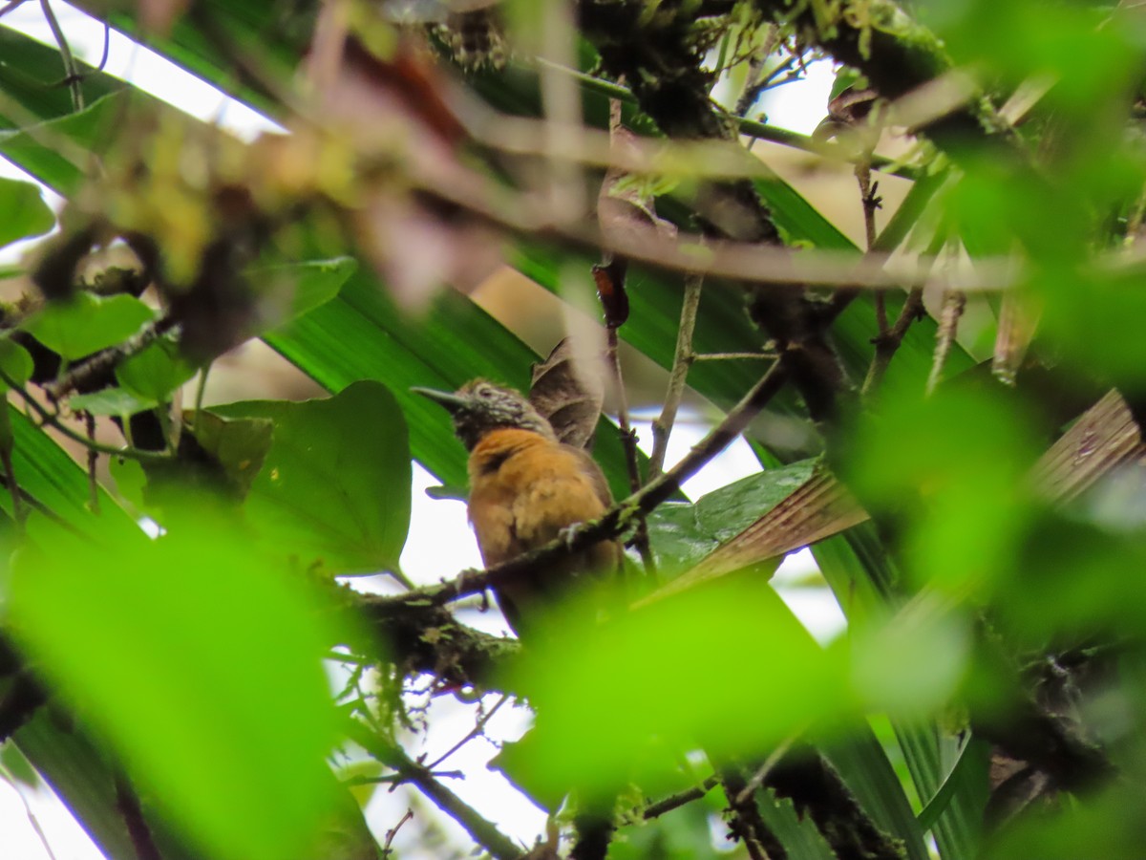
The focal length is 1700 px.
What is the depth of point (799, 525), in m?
0.355
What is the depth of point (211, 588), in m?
0.228
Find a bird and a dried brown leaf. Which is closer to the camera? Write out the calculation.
Bird: pixel (526, 497), depth ≈ 56.1 cm
Dried brown leaf: pixel (569, 391), depth ≈ 49.4 cm
Depths: 49.4 < 56.1
Answer: dried brown leaf
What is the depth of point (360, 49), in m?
0.278
